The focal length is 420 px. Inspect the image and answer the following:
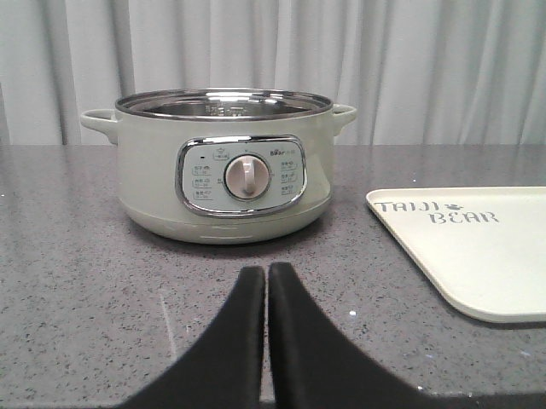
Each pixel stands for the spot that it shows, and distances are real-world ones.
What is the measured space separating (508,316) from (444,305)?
45 mm

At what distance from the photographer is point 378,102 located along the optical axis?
0.851 m

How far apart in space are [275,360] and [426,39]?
0.827 metres

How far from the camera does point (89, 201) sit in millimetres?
549

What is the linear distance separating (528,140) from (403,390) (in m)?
0.989

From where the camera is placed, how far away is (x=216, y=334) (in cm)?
8.1

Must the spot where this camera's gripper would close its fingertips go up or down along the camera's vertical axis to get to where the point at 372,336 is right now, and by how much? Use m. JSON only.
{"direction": "down", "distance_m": 0.077}

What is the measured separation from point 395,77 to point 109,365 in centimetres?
73.3

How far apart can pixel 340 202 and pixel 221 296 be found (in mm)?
256

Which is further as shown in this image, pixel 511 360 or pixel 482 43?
pixel 482 43

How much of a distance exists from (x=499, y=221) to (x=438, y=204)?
0.233 ft

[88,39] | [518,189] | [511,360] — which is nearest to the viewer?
[511,360]

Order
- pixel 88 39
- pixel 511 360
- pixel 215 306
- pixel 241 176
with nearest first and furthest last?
pixel 511 360 → pixel 215 306 → pixel 241 176 → pixel 88 39

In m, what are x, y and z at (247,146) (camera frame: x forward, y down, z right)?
(0.368, -0.036, -0.013)

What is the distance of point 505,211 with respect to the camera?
0.510m

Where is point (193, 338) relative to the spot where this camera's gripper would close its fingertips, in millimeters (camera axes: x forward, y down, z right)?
(178, 77, -49)

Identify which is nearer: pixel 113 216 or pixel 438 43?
pixel 113 216

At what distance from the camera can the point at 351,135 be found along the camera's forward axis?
2.831ft

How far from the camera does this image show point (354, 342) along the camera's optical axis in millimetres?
298

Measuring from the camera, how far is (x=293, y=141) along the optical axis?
388 millimetres

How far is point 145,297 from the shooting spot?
0.346m

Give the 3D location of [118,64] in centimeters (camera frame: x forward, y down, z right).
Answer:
(80.8, -23.4, -27.4)

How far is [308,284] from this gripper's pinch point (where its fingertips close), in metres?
0.254

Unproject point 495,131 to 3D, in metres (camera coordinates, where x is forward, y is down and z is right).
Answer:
(0.890, -0.117, 0.487)

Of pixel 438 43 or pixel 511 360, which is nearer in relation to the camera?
pixel 511 360

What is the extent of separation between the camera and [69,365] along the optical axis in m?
0.275

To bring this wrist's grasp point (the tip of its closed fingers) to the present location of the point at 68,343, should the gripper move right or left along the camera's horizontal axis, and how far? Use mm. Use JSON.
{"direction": "left", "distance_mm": 134}
